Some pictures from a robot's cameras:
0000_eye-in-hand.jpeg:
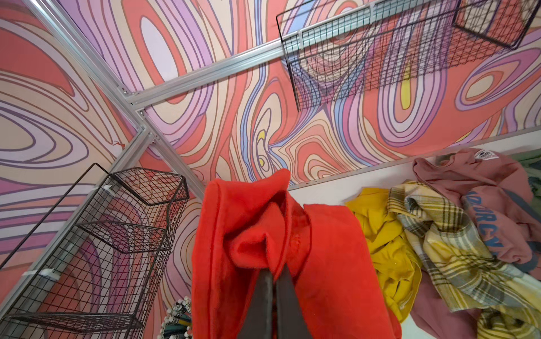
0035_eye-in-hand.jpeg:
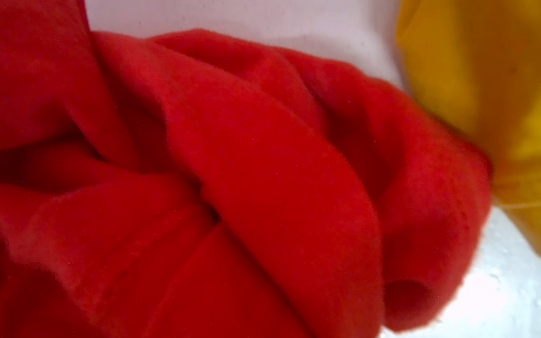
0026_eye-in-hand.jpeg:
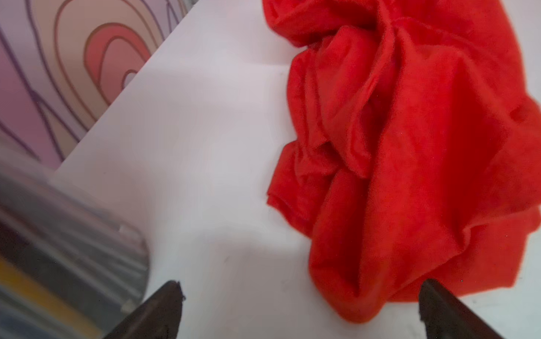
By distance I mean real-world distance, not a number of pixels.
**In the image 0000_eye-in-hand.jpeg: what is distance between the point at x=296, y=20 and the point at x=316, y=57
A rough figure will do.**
The vector from the point at x=296, y=20 to the point at x=316, y=57 has a length of 9cm.

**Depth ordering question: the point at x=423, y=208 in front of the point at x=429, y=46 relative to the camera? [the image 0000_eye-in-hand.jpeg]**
Yes

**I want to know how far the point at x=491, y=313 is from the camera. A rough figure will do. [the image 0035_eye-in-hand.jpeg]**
The depth at the point at x=491, y=313 is 10cm.

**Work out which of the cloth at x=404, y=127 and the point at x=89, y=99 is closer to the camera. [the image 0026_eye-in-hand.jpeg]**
Comparing how far the cloth at x=404, y=127 and the point at x=89, y=99 are from the camera, the nearer is the cloth at x=404, y=127.

